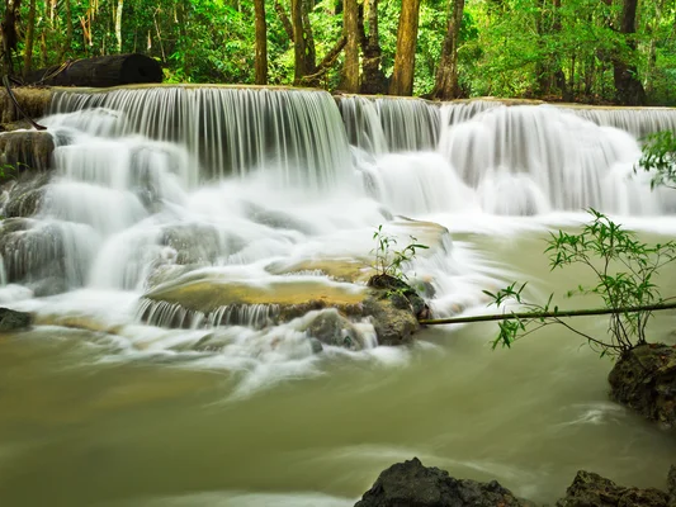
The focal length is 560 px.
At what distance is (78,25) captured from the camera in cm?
1503

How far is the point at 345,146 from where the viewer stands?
1062 centimetres

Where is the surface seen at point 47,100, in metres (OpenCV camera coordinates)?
(-4.68, -2.46, 9.09)

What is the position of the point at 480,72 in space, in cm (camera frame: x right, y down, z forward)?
(447, -568, 1778)

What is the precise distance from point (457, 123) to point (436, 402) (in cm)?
947

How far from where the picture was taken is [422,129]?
39.8 ft

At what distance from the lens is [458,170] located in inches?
476

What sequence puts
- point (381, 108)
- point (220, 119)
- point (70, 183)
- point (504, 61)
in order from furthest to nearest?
1. point (504, 61)
2. point (381, 108)
3. point (220, 119)
4. point (70, 183)

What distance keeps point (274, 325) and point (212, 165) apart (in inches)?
201

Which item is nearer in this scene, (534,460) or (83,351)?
(534,460)

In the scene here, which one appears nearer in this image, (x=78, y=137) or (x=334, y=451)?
(x=334, y=451)

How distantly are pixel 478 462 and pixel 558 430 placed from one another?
24.8 inches

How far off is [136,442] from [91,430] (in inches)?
13.6

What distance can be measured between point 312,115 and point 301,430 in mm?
7535

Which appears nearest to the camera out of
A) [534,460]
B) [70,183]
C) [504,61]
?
[534,460]

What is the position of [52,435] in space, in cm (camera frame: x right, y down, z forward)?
(-170, 108, 336)

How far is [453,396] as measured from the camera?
395 centimetres

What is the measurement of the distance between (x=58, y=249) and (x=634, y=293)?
19.6 feet

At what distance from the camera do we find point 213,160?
30.4 feet

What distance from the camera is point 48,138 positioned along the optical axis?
7.81 m

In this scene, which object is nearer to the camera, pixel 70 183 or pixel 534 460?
pixel 534 460

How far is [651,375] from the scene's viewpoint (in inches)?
130

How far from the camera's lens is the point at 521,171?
39.4 feet
